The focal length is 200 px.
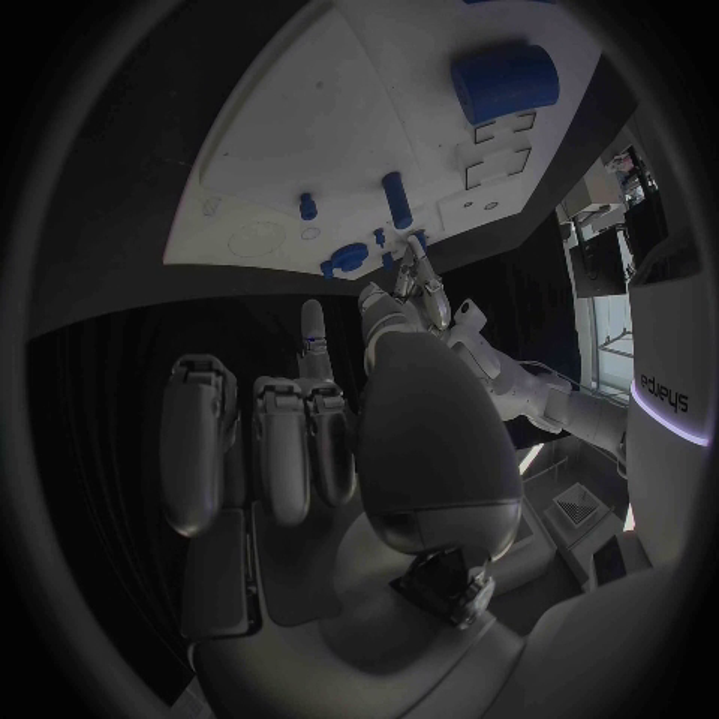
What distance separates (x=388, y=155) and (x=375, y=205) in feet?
0.21

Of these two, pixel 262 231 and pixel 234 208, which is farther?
pixel 262 231

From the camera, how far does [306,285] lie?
407 millimetres

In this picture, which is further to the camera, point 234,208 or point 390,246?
point 390,246

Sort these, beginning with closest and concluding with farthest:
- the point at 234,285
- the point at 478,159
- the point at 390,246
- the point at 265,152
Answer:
the point at 265,152
the point at 478,159
the point at 234,285
the point at 390,246

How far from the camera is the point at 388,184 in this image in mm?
141

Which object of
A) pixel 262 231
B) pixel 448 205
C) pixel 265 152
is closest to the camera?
pixel 265 152

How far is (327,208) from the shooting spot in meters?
0.16

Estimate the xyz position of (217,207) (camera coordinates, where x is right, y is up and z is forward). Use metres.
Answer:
(-0.110, 0.098, 0.122)

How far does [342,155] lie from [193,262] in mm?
180

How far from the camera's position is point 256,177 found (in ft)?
0.33

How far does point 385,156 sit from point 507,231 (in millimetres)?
443

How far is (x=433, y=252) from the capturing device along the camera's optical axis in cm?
43.5

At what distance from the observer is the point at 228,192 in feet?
0.33

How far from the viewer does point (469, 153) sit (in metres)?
0.12

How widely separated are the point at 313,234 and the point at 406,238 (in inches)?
6.03

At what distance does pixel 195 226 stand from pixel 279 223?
0.271ft

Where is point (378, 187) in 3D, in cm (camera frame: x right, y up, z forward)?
(2.1, 12.1, 15.3)

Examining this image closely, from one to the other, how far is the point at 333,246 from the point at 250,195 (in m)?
0.17

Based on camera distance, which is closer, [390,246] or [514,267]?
[390,246]

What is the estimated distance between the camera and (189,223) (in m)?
0.12

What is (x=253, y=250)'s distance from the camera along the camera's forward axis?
0.679 feet

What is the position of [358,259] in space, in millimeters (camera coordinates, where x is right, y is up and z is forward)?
(7, 125, 303)
